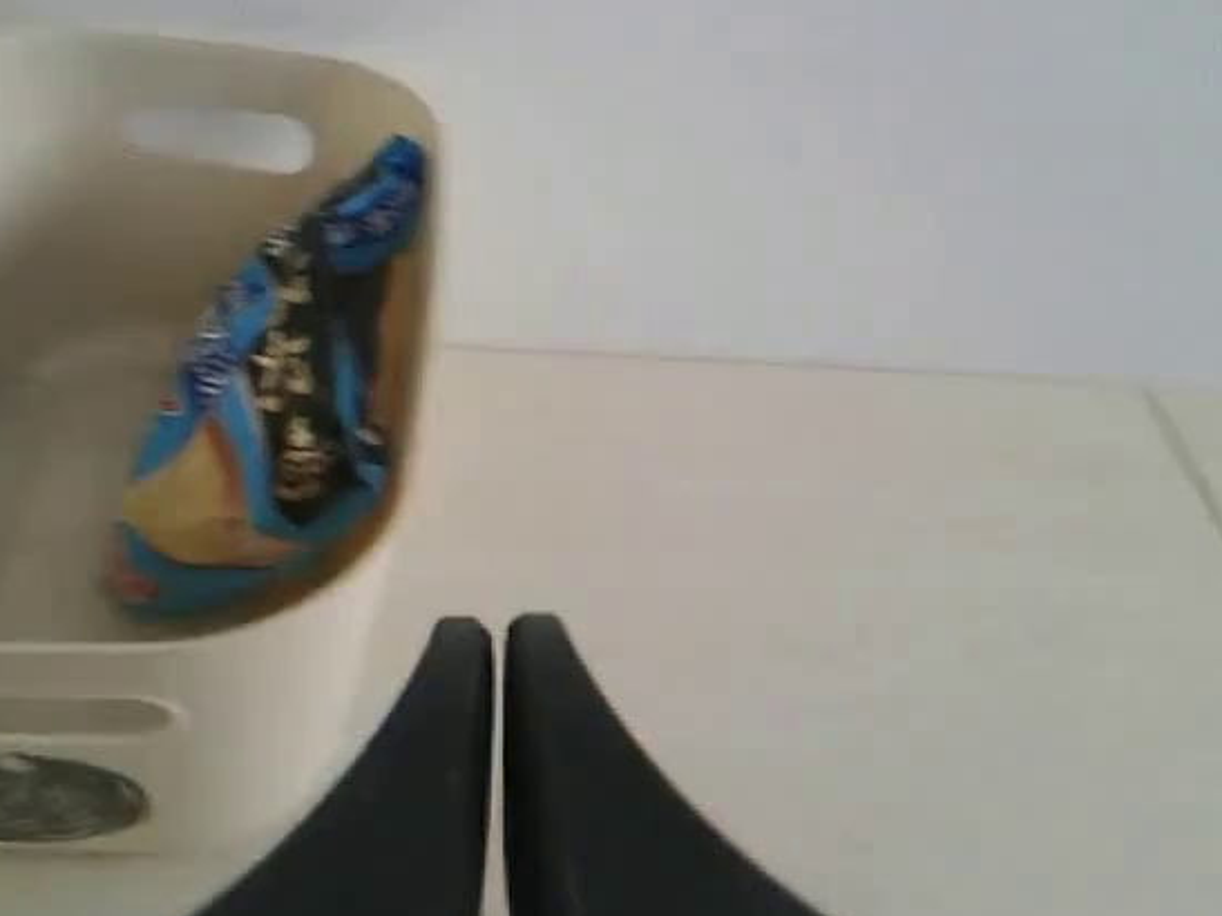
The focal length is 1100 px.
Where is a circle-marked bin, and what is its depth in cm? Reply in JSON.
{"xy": [12, 260], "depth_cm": 42.4}
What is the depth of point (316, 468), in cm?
31.3
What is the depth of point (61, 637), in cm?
37.9
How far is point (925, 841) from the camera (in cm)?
37.6
